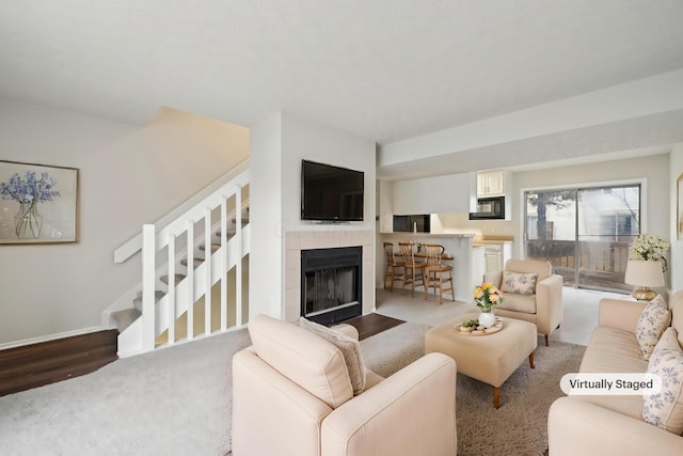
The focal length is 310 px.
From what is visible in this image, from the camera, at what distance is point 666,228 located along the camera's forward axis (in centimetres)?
495

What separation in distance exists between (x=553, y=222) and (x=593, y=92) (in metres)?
4.09

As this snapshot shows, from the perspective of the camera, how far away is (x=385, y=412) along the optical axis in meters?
1.08

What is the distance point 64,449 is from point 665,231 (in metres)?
7.57

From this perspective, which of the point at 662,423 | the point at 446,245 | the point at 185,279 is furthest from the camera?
the point at 446,245

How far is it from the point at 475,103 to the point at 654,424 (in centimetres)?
287

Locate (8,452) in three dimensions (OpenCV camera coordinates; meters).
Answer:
(-1.78, 1.19, 1.64)

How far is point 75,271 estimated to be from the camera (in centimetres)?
350

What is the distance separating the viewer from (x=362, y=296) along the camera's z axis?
4.27m

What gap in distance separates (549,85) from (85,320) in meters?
5.42

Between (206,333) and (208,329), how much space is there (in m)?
0.05

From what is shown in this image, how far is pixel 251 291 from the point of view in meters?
3.79

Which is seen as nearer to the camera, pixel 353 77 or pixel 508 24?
pixel 508 24

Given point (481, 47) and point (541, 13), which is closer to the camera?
point (541, 13)

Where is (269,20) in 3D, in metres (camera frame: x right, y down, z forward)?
(-0.45, -1.29, 1.92)

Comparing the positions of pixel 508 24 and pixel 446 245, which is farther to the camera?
pixel 446 245

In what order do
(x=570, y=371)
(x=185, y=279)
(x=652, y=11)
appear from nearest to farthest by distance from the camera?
(x=652, y=11) < (x=570, y=371) < (x=185, y=279)

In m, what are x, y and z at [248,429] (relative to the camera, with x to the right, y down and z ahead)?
(-0.43, 0.92, 1.40)

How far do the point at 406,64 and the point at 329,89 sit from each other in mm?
749

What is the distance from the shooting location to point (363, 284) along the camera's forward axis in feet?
14.1

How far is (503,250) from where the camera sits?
6.23 meters

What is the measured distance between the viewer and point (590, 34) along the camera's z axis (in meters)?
2.04

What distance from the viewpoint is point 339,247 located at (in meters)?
4.01
